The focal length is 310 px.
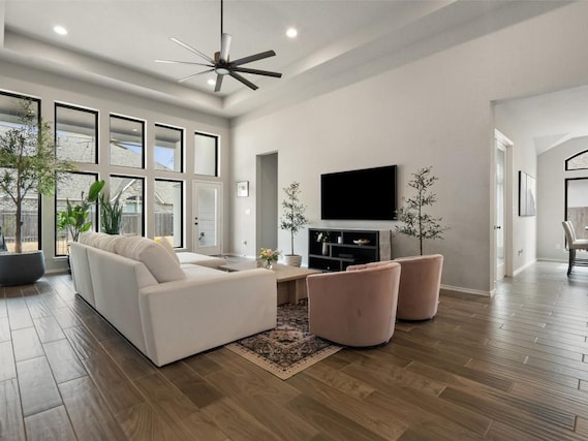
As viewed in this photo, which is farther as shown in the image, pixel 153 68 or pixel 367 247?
pixel 153 68

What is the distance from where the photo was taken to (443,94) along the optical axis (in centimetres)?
456

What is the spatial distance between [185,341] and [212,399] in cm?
60

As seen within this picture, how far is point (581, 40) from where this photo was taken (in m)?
3.50

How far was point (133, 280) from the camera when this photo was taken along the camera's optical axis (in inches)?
90.1

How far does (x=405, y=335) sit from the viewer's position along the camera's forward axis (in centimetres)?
284

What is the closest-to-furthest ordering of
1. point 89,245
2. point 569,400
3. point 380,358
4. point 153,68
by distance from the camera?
1. point 569,400
2. point 380,358
3. point 89,245
4. point 153,68

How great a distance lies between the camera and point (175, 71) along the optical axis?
6.35 metres

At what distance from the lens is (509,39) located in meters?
3.95

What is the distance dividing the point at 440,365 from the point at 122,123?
24.1 feet

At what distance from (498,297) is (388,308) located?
2.53 metres

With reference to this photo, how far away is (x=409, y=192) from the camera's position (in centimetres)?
497

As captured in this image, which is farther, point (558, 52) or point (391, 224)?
point (391, 224)

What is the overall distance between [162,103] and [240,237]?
12.0 feet

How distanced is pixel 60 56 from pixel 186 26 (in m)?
2.49

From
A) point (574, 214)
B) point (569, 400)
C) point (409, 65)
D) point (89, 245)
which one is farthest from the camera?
point (574, 214)

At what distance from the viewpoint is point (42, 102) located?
5709mm

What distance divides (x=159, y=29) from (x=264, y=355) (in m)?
5.04

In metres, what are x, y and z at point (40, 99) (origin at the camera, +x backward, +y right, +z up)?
(-5.70, -4.56, 2.18)

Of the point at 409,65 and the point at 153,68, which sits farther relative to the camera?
the point at 153,68

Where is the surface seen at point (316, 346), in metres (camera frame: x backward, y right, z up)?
(-2.57, 0.19, -1.04)

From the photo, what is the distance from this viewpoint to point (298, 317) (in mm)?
3298

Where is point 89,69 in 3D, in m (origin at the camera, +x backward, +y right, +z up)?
(-5.73, -3.71, 2.74)
